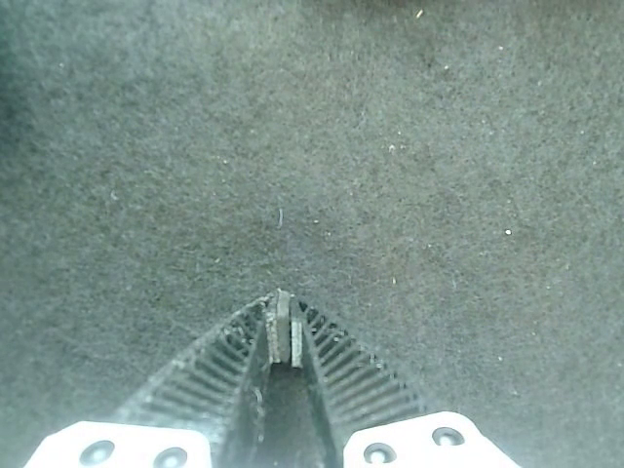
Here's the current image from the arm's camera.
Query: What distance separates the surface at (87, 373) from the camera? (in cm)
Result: 12.5
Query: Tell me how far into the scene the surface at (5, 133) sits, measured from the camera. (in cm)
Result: 11.6
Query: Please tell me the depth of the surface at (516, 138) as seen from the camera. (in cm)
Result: 12.5
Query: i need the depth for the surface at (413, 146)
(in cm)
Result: 12.5
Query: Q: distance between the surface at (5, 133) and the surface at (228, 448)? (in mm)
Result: 99
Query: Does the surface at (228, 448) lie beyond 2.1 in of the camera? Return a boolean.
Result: true
